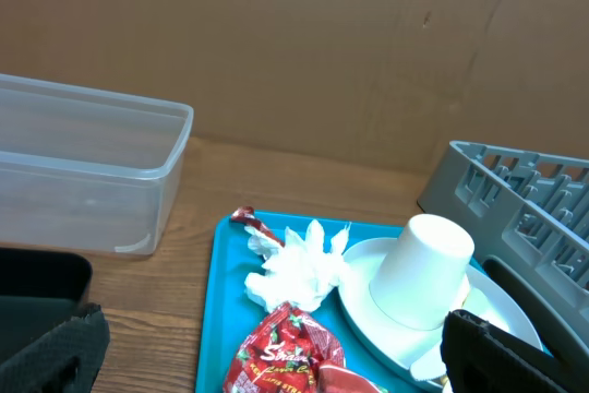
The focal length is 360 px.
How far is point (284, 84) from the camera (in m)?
0.56
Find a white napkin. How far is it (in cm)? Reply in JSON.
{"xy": [304, 271], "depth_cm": 30.1}
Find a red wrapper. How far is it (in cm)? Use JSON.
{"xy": [290, 344], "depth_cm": 26.0}
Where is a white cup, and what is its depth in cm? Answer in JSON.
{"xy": [419, 277], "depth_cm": 29.9}
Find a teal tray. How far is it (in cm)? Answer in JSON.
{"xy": [235, 314], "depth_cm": 29.5}
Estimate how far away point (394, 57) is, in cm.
54.8
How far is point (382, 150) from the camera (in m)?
0.63
